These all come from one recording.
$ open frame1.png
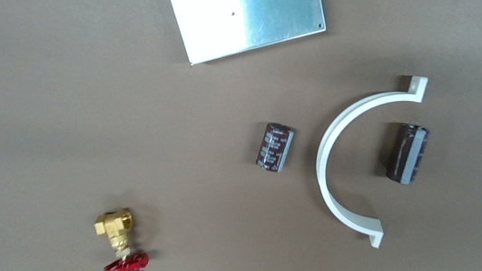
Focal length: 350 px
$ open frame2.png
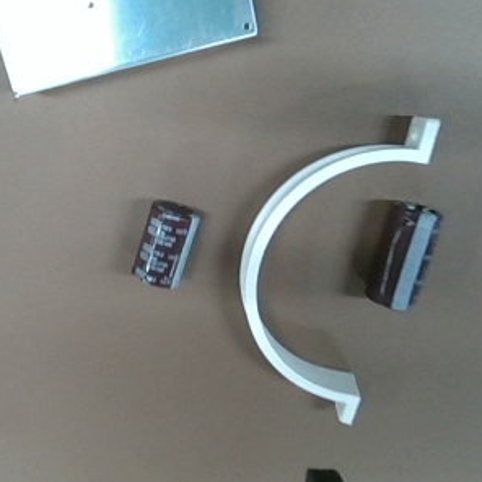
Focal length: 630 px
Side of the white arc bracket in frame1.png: right.
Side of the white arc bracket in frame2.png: right.
